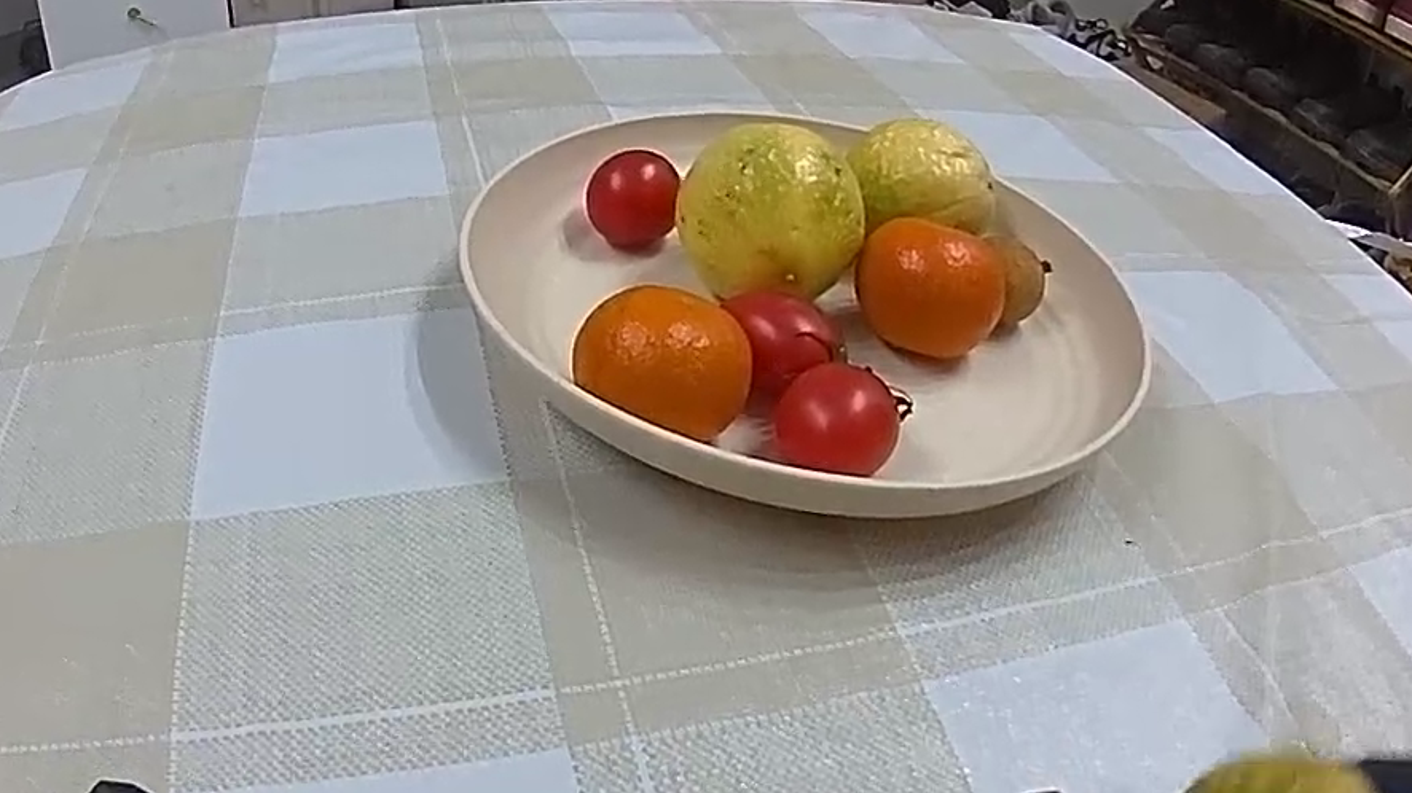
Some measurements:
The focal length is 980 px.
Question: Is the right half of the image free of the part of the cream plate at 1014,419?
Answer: no

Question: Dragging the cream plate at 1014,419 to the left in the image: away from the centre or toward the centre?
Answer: toward the centre

